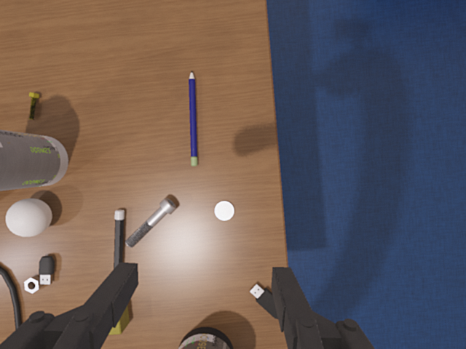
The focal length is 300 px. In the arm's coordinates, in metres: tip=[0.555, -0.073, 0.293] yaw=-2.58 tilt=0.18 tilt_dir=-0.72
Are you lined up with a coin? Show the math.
Coin: at (224, 210)
Going straight down, the gripper lands at: (228, 210)
Gap right in the picture ≈ -0.004 m
Gap up in the picture ≈ 0.000 m
Picture right, in the arm's axes = (cos(yaw), sin(yaw)) = (cos(-2.58), sin(-2.58)) = (-0.846, -0.533)
Picture up, in the arm's axes = (-sin(yaw), cos(yaw)) = (0.533, -0.846)
Move = gap right × picture right + gap up × picture up = -0.004 × (-0.846, -0.533) + 0.000 × (0.533, -0.846) = (0.003, 0.002) m
New position = tip + move = (0.555, -0.073) + (0.003, 0.002) = (0.558, -0.071) m
Length of the move = √(0.003² + 0.002²) = 0.004 m
Lined up (within 0.02 m)? 0.004 < 0.02, so yes
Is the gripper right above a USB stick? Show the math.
USB stick: at (46, 270)
Going straight down, the gripper lands at: (228, 210)
Gap right in the picture ≈ -0.210 m
Gap up in the picture ≈ -0.077 m
Picture right, in the arm's axes = (cos(yaw), sin(yaw)) = (cos(-2.58), sin(-2.58)) = (-0.846, -0.533)
Picture up, in the arm's axes = (-sin(yaw), cos(yaw)) = (0.533, -0.846)
Move = gap right × picture right + gap up × picture up = -0.210 × (-0.846, -0.533) + (-0.077) × (0.533, -0.846) = (0.137, 0.177) m
New position = tip + move = (0.555, -0.073) + (0.137, 0.177) = (0.692, 0.104) m
Length of the move = √(0.137² + 0.177²) = 0.224 m
Lined up (within 0.02 m)? 0.224 ≥ 0.02, so no
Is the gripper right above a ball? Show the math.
Ball: at (28, 217)
Going straight down, the gripper lands at: (228, 210)
Gap right in the picture ≈ -0.210 m
Gap up in the picture ≈ -0.009 m
Picture right, in the arm's axes = (cos(yaw), sin(yaw)) = (cos(-2.58), sin(-2.58)) = (-0.846, -0.533)
Picture up, in the arm's axes = (-sin(yaw), cos(yaw)) = (0.533, -0.846)
Move = gap right × picture right + gap up × picture up = -0.210 × (-0.846, -0.533) + (-0.009) × (0.533, -0.846) = (0.173, 0.120) m
New position = tip + move = (0.555, -0.073) + (0.173, 0.120) = (0.728, 0.047) m
Length of the move = √(0.173² + 0.120²) = 0.211 m
Lined up (within 0.02 m)? 0.211 ≥ 0.02, so no
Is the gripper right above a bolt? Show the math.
Bolt: at (151, 222)
Going straight down, the gripper lands at: (228, 210)
Gap right in the picture ≈ -0.085 m
Gap up in the picture ≈ -0.014 m
Picture right, in the arm's axes = (cos(yaw), sin(yaw)) = (cos(-2.58), sin(-2.58)) = (-0.846, -0.533)
Picture up, in the arm's axes = (-sin(yaw), cos(yaw)) = (0.533, -0.846)
Move = gap right × picture right + gap up × picture up = -0.085 × (-0.846, -0.533) + (-0.014) × (0.533, -0.846) = (0.064, 0.057) m
New position = tip + move = (0.555, -0.073) + (0.064, 0.057) = (0.619, -0.016) m
Length of the move = √(0.064² + 0.057²) = 0.086 m
Lined up (within 0.02 m)? 0.086 ≥ 0.02, so no
